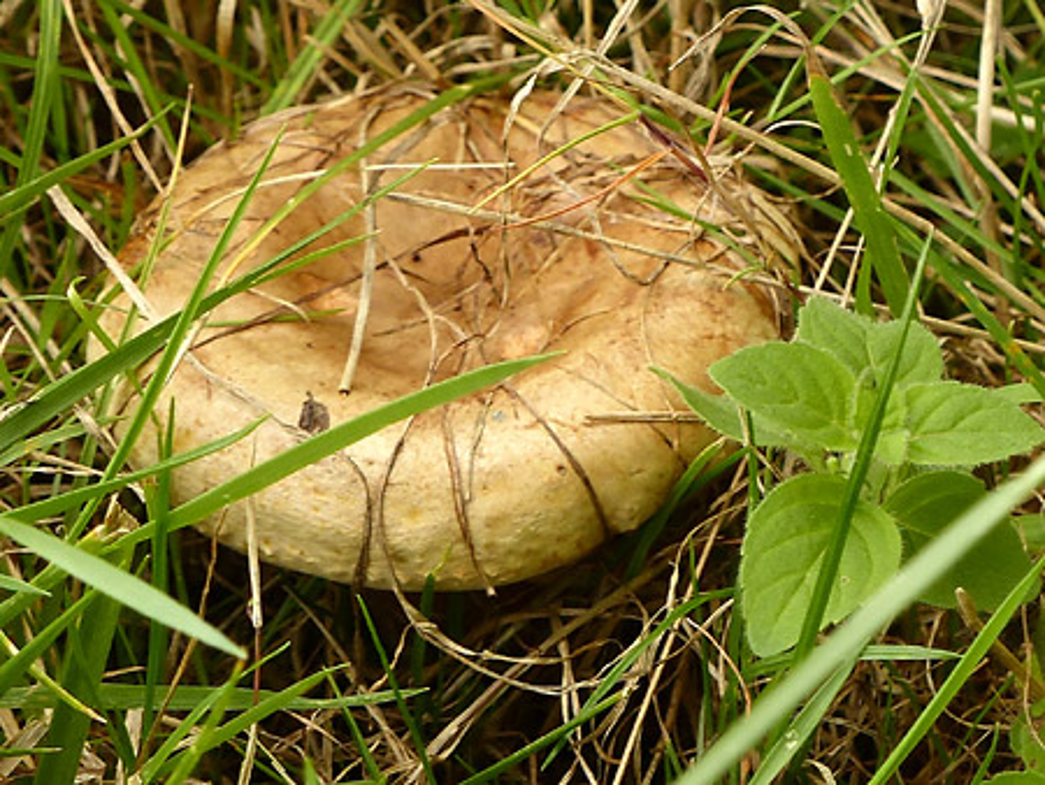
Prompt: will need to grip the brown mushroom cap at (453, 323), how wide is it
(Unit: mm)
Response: 112mm.

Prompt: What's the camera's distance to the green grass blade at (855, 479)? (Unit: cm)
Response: 31.7cm.

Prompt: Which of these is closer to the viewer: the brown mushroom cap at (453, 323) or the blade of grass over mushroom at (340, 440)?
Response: The blade of grass over mushroom.

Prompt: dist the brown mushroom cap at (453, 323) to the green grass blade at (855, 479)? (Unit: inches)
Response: 4.4in.

